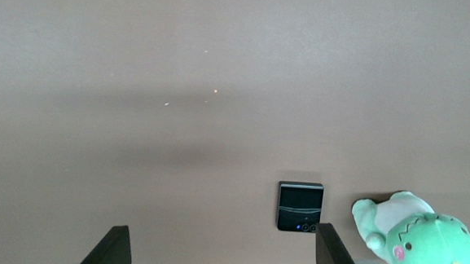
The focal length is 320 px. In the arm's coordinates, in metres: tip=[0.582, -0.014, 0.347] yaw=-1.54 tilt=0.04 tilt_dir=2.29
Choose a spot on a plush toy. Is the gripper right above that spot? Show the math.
Plush toy: at (434, 248)
Spot straight below the gripper: (241, 121)
Offset right in the picture ≈ 0.220 m
Offset up in the picture ≈ -0.121 m
Picture right, in the arm's axes = (cos(yaw), sin(yaw)) = (cos(-1.54), sin(-1.54)) = (0.031, -1.000)
Picture up, in the arm's axes = (-sin(yaw), cos(yaw)) = (1.000, 0.031)
Move = offset right · picture right + offset up · picture up = 0.220 · (0.031, -1.000) + (-0.121) · (1.000, 0.031) = (-0.114, -0.224) m
Target = tip + move = (0.582, -0.014) + (-0.114, -0.224) = (0.468, -0.238) m
Distance to move = √((-0.114)² + (-0.224)²) = 0.251 m
Lined up (within 0.02 m)? 0.251 ≥ 0.02, so no
